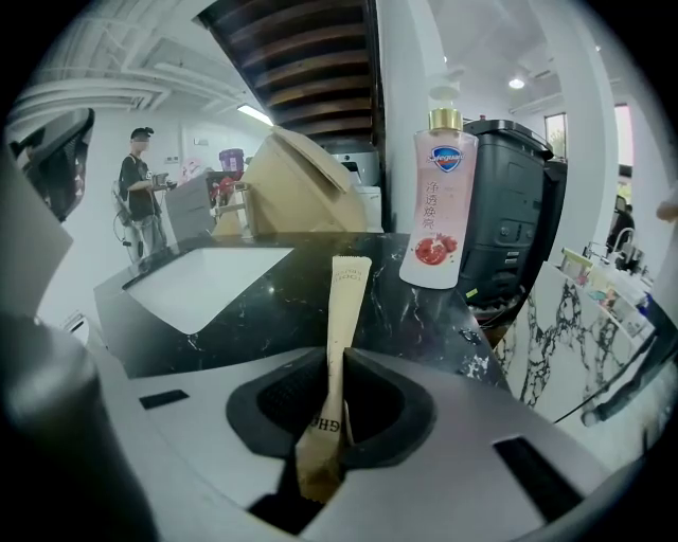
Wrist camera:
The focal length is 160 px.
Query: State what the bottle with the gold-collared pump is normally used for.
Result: Dispensing liquid body wash or soap
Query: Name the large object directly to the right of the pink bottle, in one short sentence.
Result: It is a large dark wheeled bin with a lid.
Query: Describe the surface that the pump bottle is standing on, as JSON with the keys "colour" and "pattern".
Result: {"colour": "black", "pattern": "marbled with white veins"}
Query: Where along the depth axis is the black marble sink counter near (277, 308), counting from the camera, in millimeters?
Result: 178
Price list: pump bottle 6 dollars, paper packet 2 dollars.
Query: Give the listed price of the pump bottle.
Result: 6 dollars
Query: What's the distance between the black marble sink counter near (277, 308) and pixel (231, 286), in millimeters?
Result: 114
Query: Identify the one closer to the camera: pixel (246, 295) or pixel (197, 258).
Result: pixel (246, 295)
Query: Give the depth of pixel (218, 141) relative to the camera. Report lengths in millimeters.
Result: 2033
